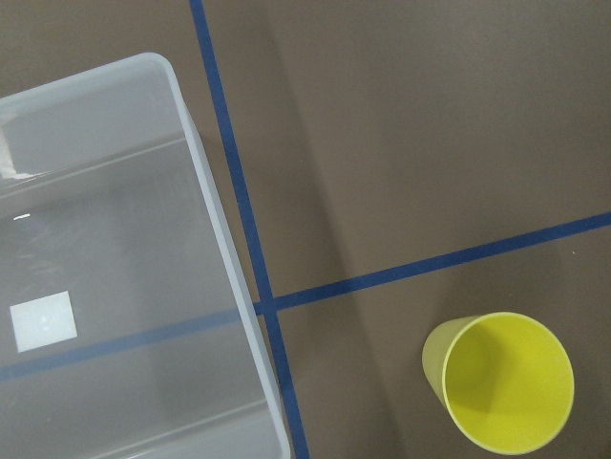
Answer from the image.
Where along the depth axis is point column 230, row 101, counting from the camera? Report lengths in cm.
35.5

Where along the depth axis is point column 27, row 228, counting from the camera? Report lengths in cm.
33.9

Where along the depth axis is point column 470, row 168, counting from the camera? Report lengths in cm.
35.1

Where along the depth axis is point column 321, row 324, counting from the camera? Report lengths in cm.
33.6

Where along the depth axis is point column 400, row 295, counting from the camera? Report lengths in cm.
33.9

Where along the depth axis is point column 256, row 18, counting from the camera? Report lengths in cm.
36.4

